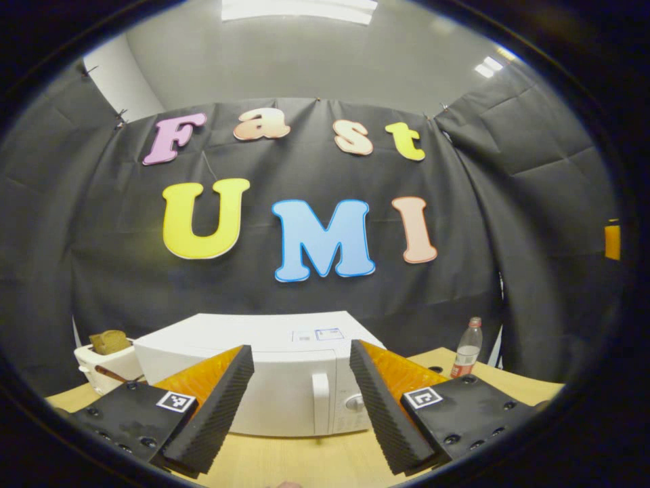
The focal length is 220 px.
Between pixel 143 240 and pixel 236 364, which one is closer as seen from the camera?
pixel 236 364

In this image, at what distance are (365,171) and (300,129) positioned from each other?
14.86 inches

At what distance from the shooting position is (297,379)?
0.25 meters

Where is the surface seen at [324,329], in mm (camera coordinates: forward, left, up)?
(388, -3, -187)

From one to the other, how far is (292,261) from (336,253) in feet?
0.51

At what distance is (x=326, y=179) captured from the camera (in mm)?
827

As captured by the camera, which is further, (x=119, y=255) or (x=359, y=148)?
(x=359, y=148)

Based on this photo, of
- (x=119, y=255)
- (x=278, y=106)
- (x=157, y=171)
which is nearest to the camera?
(x=119, y=255)

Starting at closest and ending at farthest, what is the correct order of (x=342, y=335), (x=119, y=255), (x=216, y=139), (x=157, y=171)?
1. (x=342, y=335)
2. (x=119, y=255)
3. (x=157, y=171)
4. (x=216, y=139)

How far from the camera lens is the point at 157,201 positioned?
0.64 m

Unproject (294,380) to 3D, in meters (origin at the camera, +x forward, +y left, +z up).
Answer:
(0.252, 0.037, -0.223)

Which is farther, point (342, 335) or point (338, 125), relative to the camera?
point (338, 125)

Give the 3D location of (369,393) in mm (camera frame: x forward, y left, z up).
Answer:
(87, -27, -88)

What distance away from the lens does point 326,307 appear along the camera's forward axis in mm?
704

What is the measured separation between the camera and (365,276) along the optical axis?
762mm

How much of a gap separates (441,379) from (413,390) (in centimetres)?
2.0

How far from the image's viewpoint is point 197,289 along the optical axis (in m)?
0.61

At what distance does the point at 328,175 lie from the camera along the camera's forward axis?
83.5 centimetres

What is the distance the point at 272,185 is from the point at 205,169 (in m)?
0.30

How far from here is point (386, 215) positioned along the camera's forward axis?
0.85 meters

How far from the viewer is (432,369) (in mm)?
521

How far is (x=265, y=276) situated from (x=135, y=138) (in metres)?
1.11

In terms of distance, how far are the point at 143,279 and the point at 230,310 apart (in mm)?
356
